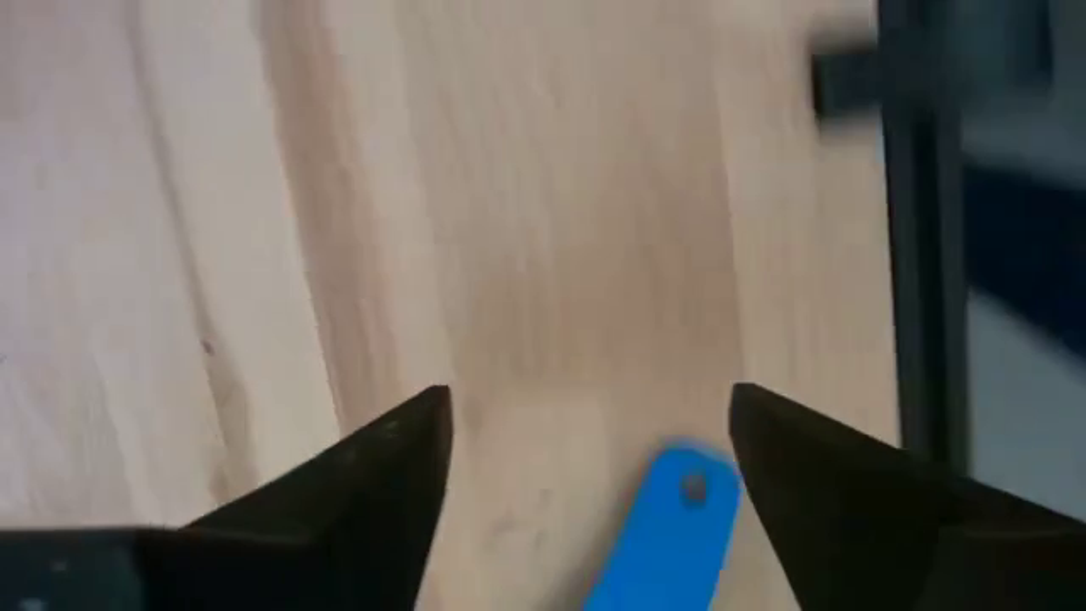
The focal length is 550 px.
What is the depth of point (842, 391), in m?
0.181
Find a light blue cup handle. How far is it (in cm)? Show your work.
Pixel: (672, 520)
Edge pixels: (624, 517), (724, 564)
Span in pixels = sqrt((724 - 624)**2 + (564 - 517)**2) = 110 px
Real span ~ 3.7 cm
Depth = focal length * real span / span in pixels = 550 * 3.7 / 110 = 18.5 cm
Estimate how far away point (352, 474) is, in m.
0.067
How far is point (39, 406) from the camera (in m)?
0.217
